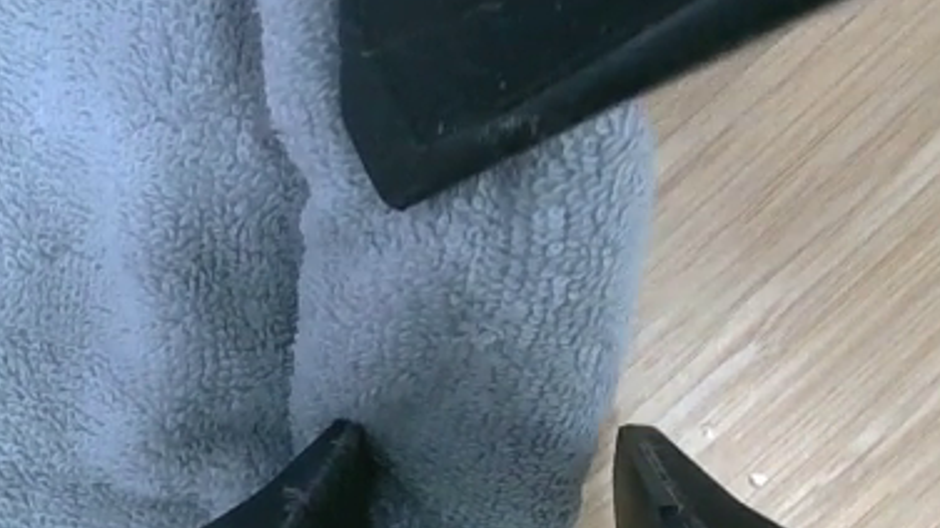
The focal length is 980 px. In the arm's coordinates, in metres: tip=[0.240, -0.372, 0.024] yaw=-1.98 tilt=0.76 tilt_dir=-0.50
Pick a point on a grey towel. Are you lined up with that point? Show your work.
Grey towel: pixel (66, 262)
Spot straight below the gripper: (498, 448)
Gap right in the image ~ -0.061 m
Gap up in the image ~ 0.028 m
Image right, in the arm's axes = (cos(yaw), sin(yaw)) = (cos(-1.98), sin(-1.98)) = (-0.398, -0.917)
Image up, in the arm's axes = (-sin(yaw), cos(yaw)) = (0.917, -0.398)
Move = gap right * image right + gap up * image up = -0.061 * (-0.398, -0.917) + 0.028 * (0.917, -0.398) = (0.050, 0.045) m
Target = tip + move = (0.240, -0.372) + (0.050, 0.045) = (0.290, -0.327) m
Distance to move = sqrt(0.050**2 + 0.045**2) = 0.067 m
Lined up (within 0.02 m)? 0.067 >= 0.02, so no
